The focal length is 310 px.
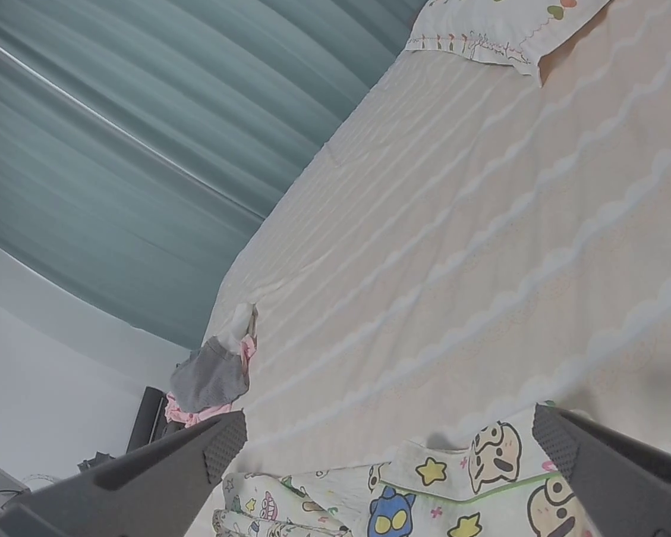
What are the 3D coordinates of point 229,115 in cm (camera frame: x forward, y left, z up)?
(143.9, 55.5, 76.3)

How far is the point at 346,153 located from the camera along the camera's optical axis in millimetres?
881

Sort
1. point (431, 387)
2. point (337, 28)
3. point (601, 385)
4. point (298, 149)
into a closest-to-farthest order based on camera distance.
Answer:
point (601, 385) → point (431, 387) → point (337, 28) → point (298, 149)

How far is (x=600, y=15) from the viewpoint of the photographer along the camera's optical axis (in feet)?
0.759

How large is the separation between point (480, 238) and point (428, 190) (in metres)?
0.145

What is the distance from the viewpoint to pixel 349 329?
0.403 metres

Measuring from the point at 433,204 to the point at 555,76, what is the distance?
0.739 feet

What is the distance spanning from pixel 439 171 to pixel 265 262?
0.768 meters

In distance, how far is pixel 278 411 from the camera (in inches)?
18.37

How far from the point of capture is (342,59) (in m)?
1.278

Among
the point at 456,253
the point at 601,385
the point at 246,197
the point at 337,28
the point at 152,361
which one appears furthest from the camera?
the point at 152,361

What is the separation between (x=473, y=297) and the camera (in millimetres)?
255

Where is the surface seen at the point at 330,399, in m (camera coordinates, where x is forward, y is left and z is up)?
(0.368, 0.009, -0.163)

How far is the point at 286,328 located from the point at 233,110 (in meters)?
1.298

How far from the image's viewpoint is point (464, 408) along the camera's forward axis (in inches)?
8.37

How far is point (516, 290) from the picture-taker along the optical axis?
8.61 inches

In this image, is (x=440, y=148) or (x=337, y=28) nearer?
(x=440, y=148)

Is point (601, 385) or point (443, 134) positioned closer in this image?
point (601, 385)

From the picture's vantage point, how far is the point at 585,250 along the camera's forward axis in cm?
17.8

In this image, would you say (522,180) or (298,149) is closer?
(522,180)

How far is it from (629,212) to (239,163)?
1.711 metres

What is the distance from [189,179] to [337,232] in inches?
55.81

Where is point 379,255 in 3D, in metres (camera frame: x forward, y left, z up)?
(0.427, -0.061, 0.018)
